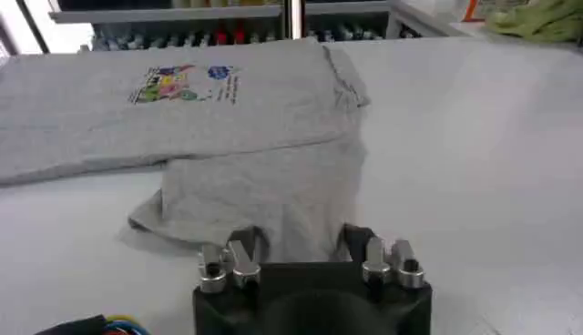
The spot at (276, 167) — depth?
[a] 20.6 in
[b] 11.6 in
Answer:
[b]
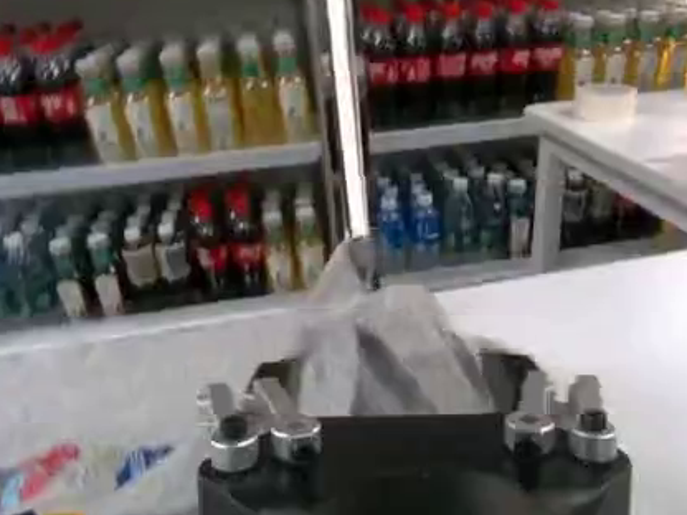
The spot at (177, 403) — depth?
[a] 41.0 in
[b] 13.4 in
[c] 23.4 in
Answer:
[b]
